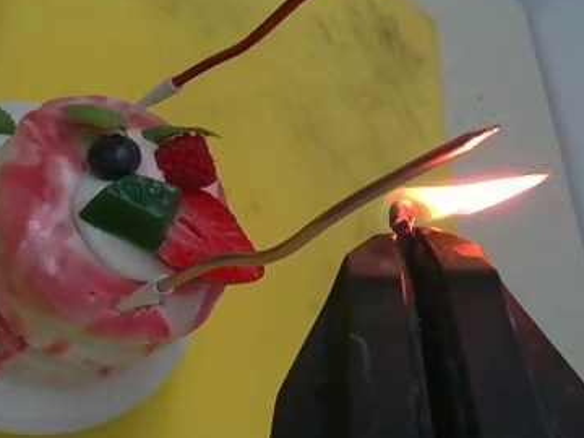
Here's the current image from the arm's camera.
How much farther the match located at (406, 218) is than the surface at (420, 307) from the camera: 0.9 inches.
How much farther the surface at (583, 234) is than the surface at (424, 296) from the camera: 23.8 inches.
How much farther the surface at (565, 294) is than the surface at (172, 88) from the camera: 15.2 inches.
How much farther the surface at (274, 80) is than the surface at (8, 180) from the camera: 7.7 inches.
